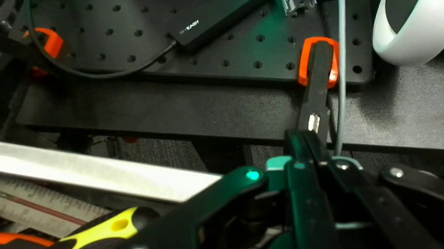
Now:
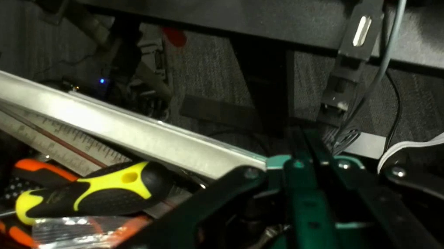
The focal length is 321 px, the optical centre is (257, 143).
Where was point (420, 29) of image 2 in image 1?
[363, 112]
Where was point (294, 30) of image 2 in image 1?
[248, 126]
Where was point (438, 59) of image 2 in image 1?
[385, 137]
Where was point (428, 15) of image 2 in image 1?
[366, 99]
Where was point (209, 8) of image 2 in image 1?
[160, 114]
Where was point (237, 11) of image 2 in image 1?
[188, 114]
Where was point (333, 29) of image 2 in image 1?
[284, 121]
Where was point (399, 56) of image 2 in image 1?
[350, 140]
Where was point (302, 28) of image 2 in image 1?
[255, 123]
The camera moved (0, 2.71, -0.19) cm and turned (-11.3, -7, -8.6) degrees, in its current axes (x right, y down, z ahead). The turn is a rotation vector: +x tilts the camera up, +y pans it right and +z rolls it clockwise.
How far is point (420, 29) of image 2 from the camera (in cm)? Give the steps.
In image 1: (363, 112)
Lens distortion: small
Without the rotation = (363, 112) rotated by (11.3, 7, 8.6) degrees = (422, 64)
Disparity in y = 64 - 29 = 35 px
Pixels from centre = 64 - 143 = -79 px
Depth = (focal length · move down - pixels from centre · move ahead) / disparity = (321 · 2.71 - (-79) · (-0.19)) / 35 = (869.91 - 15.01) / 35 = 854.9 / 35 = 24.4 cm
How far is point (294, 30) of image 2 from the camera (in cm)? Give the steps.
In image 1: (248, 126)
Lens distortion: small
Without the rotation = (248, 126) rotated by (11.3, 7, 8.6) degrees = (295, 63)
Disparity in y = 63 - 30 = 33 px
Pixels from centre = 63 - 143 = -80 px
Depth = (focal length · move down - pixels from centre · move ahead) / disparity = (321 · 2.71 - (-80) · (-0.19)) / 33 = (869.91 - 15.2) / 33 = 854.71 / 33 = 25.9 cm
